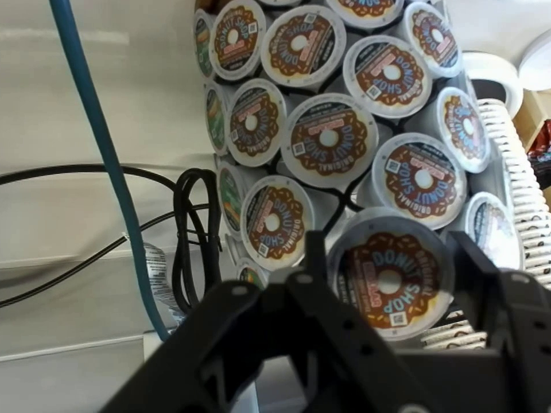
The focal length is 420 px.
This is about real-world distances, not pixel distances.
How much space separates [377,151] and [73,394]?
43.8cm

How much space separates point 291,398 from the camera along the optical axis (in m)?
0.48

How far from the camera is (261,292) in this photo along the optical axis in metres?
0.12

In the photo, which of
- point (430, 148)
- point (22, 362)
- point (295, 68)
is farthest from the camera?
point (22, 362)

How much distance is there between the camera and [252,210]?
0.23 m

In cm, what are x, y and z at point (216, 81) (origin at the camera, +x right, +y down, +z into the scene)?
(-4.0, -8.6, 29.4)

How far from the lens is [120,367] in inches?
19.08

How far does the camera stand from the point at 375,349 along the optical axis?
8.6cm

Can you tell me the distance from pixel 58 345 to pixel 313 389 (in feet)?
1.52

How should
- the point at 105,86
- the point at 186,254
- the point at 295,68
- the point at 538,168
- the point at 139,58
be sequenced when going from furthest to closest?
the point at 538,168
the point at 186,254
the point at 105,86
the point at 139,58
the point at 295,68

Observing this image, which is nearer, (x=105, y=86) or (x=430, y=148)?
(x=430, y=148)

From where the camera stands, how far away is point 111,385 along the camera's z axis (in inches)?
18.77

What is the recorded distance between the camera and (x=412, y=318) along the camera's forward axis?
0.15 meters

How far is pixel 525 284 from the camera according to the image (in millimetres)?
116

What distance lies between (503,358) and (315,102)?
0.524 feet

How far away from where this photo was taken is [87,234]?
1.720 ft

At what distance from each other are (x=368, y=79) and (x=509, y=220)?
0.343 feet

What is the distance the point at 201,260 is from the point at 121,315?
12.2 cm

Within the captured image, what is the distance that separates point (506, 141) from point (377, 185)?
0.34 m

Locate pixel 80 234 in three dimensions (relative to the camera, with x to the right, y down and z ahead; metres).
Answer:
(-0.232, 0.034, 0.523)

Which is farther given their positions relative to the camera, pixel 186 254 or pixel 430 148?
pixel 186 254

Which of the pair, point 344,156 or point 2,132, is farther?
point 2,132

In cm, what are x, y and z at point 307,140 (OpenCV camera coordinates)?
(1.6, -3.4, 21.5)
